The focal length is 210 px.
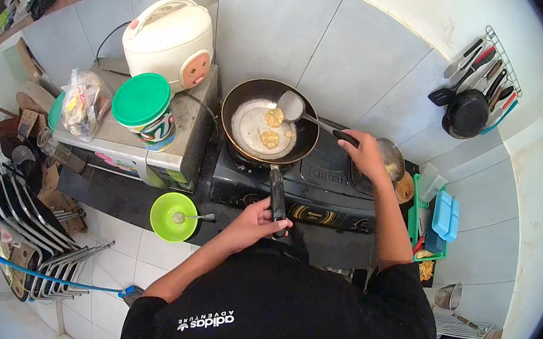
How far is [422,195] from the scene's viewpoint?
0.798 metres

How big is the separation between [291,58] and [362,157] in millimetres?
377

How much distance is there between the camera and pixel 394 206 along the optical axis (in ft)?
1.269

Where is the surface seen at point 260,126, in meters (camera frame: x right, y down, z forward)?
(-0.034, -0.135, 0.632)

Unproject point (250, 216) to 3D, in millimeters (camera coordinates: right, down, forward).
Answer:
(-40, 92, 395)

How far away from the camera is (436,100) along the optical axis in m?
0.547

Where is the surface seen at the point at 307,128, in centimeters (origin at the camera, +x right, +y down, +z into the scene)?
(11.9, -13.4, 65.6)

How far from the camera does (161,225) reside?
54.5 centimetres

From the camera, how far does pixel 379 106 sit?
0.679 meters

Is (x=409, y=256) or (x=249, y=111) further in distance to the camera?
(x=249, y=111)

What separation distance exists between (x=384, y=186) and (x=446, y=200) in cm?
71.1

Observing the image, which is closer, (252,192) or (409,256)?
(409,256)

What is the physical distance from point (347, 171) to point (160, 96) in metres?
0.622

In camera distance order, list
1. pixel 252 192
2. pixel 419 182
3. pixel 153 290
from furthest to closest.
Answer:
1. pixel 419 182
2. pixel 252 192
3. pixel 153 290

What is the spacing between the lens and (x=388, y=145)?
2.242 ft

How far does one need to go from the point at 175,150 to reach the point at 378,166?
17.97 inches

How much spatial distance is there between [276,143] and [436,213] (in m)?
0.807

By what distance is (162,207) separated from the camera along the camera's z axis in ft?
1.849

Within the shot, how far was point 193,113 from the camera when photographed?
0.460 meters

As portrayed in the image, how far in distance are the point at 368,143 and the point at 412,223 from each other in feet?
2.186

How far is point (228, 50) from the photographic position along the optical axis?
0.565 meters

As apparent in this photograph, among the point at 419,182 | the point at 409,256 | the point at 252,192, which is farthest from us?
the point at 419,182
